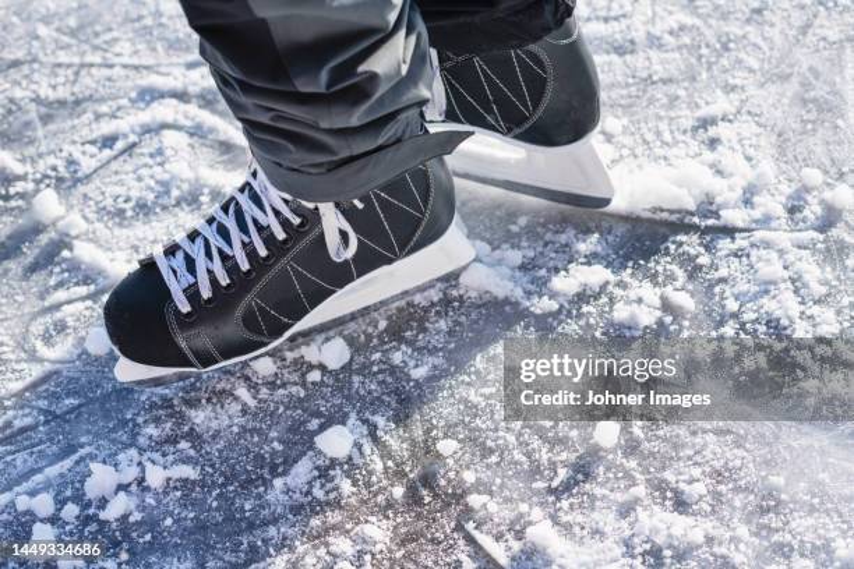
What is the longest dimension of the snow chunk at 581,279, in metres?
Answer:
0.05 m
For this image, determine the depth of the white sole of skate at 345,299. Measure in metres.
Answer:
0.97 m
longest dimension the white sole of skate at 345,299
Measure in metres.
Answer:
0.30 m
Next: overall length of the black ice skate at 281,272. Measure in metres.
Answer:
0.28 m
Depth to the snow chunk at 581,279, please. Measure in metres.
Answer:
0.98 m
